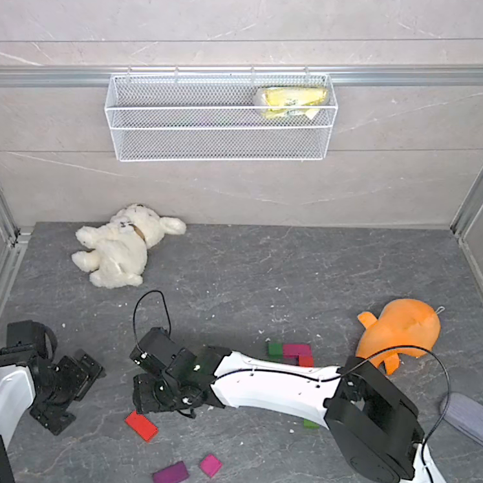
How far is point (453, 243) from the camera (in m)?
1.224
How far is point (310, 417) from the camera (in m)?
0.574
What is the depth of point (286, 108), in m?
0.885
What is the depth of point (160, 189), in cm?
118.0
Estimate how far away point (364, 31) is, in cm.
88.6
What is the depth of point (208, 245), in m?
1.203
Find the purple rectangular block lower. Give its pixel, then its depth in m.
(169, 475), 0.843 m
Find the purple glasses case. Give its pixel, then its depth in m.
(472, 418), 0.876 m
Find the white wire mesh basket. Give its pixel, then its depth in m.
(196, 123), 0.902 m
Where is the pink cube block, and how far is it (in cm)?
(211, 465), 84.7 cm
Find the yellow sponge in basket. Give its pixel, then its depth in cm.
(284, 101), 86.4 cm
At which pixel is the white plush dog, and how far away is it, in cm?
(114, 254), 104.6 cm
